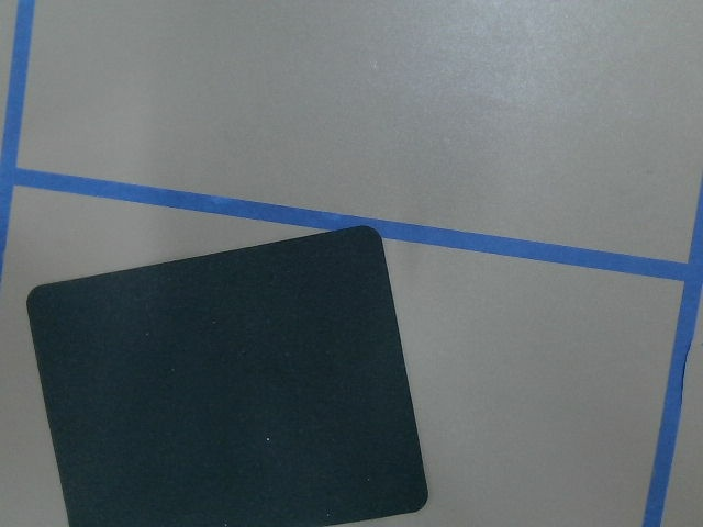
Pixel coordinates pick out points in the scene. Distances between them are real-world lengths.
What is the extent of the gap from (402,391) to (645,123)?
0.20 meters

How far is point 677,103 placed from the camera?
0.28 metres

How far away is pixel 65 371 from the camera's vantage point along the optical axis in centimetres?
29.3

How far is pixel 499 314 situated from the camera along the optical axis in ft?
0.93

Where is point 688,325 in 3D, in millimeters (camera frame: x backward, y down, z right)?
(-280, 35, 186)

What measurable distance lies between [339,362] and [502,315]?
9.5 cm

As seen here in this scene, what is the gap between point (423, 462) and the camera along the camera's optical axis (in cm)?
28.7

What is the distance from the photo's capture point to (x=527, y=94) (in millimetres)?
280

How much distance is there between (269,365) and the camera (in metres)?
0.29

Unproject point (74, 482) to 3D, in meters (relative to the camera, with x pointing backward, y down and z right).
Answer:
(-0.295, 0.129, -0.162)

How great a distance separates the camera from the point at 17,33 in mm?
290

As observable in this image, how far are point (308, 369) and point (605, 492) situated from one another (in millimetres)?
181

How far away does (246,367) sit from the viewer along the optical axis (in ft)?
0.95

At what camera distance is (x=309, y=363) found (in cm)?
28.7

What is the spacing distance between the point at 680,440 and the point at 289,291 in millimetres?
234

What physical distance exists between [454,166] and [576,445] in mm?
171

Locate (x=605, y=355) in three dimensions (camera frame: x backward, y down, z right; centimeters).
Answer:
(-28.2, 5.2, 14.1)

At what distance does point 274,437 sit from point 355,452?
47mm
